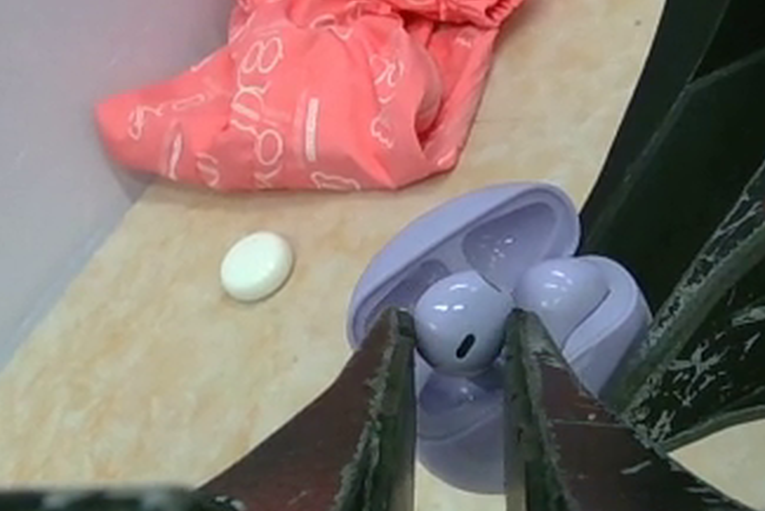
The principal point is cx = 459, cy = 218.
Please determine the vector pointing from the gripper's fingertips to the pale purple earbud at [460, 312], with components in inches along the camera axes (x right, y down, z forward).
Answer:
(0.0, -0.2, -0.4)
In inches, what are the coordinates of the lid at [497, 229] in a camera-aligned frame (x right, y down, z forward) whose origin is the gripper's fingertip point?
Answer:
(0.2, -0.7, 0.6)
